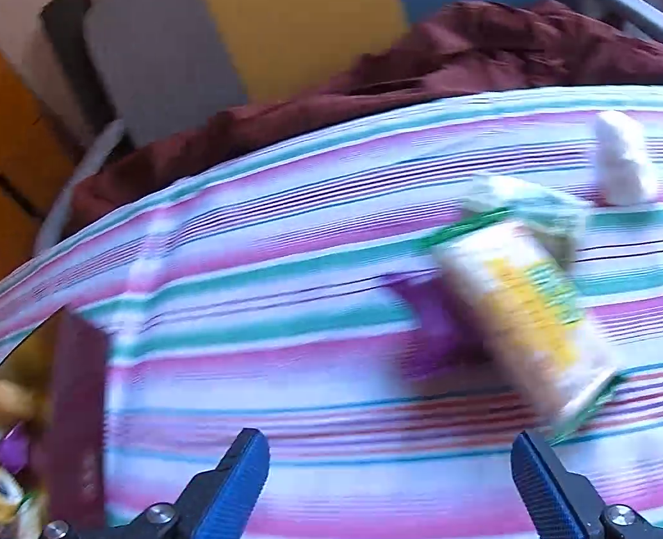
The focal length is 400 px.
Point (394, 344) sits 210 mm from the camera.
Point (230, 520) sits 78 mm from the camera.
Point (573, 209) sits 184 mm from the camera.
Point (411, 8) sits 660 mm from the camera.
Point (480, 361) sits 184 mm from the camera.
